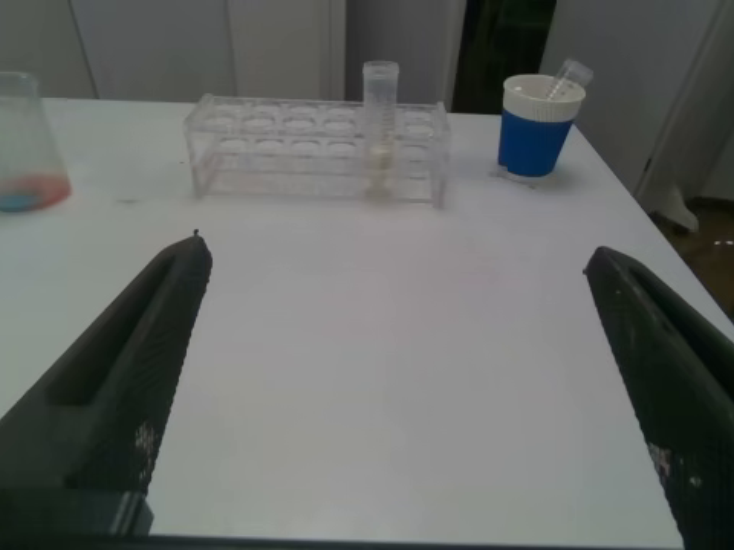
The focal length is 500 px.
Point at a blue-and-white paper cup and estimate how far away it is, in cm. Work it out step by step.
Position in the image: (535, 122)
Edge pixels: (538, 175), (545, 75)
Apparent size = sqrt((545 - 538)^2 + (175 - 75)^2) = 100 px
Real size ≈ 10.3 cm
Distance from the camera = focal length * real size / apparent size = 500 * 10.3 / 100 = 51.5 cm
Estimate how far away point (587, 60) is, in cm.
141.9
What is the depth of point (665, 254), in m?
0.42
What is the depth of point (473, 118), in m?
0.65
